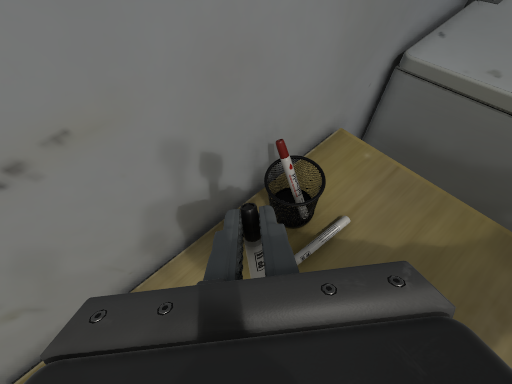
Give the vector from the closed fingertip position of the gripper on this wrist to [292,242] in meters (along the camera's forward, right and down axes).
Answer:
(0.200, 0.065, 0.064)

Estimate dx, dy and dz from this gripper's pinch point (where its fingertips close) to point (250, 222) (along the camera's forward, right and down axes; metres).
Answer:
(-0.012, 0.000, 0.001)

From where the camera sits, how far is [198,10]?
16.9 centimetres

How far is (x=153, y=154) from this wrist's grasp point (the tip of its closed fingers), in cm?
13.5

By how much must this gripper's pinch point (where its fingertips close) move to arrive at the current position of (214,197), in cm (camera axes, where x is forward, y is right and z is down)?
(18.9, -6.4, -1.1)

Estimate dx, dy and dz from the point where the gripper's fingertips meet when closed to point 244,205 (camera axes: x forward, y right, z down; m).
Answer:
(-0.006, -0.004, -0.011)

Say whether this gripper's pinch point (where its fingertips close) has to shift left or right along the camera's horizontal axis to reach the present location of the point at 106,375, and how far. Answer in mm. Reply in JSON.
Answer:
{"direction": "left", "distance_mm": 30}

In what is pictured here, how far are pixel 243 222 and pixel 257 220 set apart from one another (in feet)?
0.033

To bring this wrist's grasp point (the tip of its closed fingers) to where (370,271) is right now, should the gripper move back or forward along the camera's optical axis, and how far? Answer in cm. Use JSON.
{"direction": "back", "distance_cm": 9.2}

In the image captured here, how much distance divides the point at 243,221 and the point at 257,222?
10 millimetres

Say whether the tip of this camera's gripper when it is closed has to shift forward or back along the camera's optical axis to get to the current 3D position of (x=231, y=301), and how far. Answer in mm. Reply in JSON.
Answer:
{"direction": "back", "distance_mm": 97}

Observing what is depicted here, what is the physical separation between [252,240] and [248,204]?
2.6 cm

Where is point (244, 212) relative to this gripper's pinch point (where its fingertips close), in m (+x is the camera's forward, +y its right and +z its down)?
(-0.014, -0.004, -0.006)

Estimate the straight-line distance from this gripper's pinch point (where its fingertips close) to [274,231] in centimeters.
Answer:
4.3

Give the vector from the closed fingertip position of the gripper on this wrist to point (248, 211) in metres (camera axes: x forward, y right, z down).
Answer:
(-0.015, -0.001, -0.007)

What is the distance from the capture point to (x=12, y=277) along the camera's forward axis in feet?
0.694

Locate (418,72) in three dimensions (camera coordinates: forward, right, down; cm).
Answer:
(42.8, 32.2, -23.7)

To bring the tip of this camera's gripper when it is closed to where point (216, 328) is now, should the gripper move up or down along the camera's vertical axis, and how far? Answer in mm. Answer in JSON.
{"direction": "down", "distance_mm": 16}

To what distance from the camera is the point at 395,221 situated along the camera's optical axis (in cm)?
36.2

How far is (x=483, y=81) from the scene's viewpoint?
0.369 m
